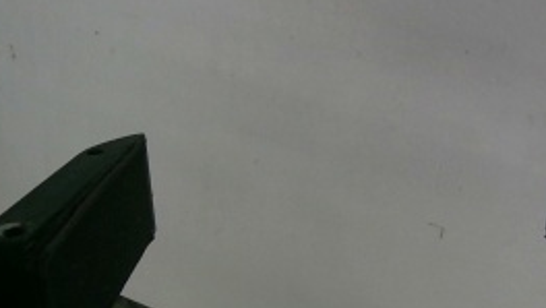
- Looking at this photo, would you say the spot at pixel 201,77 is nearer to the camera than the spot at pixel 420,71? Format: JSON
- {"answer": false}
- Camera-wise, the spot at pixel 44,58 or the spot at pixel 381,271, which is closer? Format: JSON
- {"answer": "spot at pixel 381,271"}
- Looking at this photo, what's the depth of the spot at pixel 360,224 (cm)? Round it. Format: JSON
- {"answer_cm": 21}
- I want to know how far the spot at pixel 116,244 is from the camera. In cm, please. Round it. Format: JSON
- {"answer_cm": 8}
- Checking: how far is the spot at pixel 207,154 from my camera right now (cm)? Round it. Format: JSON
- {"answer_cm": 22}
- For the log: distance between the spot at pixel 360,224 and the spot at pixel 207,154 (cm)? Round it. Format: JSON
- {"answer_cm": 8}
